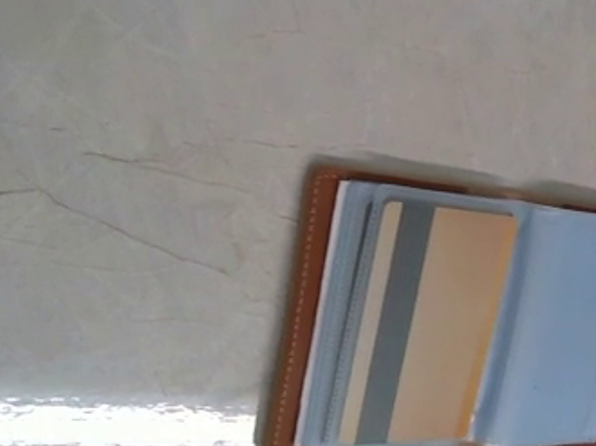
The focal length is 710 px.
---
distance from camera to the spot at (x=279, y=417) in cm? 24.0
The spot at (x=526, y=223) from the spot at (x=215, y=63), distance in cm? 12.2
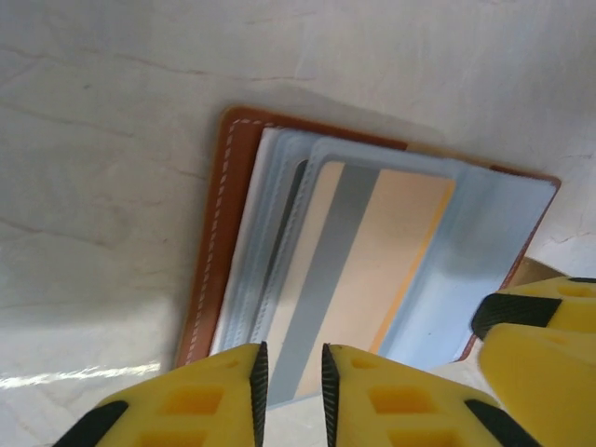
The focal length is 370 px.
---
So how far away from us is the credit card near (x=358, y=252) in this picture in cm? 11.0
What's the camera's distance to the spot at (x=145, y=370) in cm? 10.9
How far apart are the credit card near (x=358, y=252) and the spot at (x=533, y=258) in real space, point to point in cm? 14.3
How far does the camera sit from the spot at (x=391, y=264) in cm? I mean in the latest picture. 12.0
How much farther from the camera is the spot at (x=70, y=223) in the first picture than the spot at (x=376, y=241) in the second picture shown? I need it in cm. 10.1
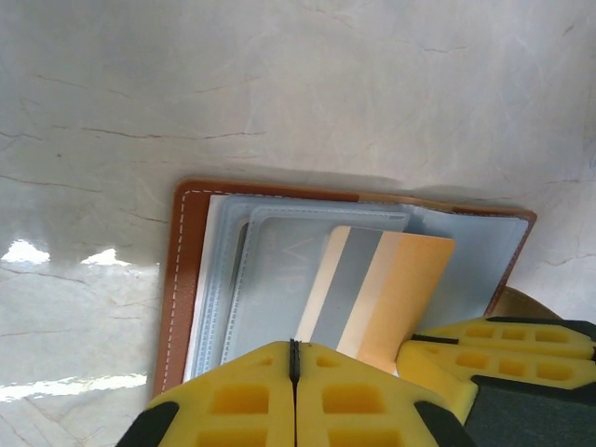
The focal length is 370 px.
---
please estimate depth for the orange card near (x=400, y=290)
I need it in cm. 13.7
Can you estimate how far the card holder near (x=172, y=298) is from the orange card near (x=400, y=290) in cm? 8.2
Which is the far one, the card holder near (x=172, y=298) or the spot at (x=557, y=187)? spot at (x=557, y=187)
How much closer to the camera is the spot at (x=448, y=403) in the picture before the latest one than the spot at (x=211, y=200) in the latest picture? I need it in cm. 4.0
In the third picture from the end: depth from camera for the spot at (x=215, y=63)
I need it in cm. 21.4
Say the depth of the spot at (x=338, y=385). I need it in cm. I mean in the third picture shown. 6.9
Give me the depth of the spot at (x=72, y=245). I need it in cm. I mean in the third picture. 9.4
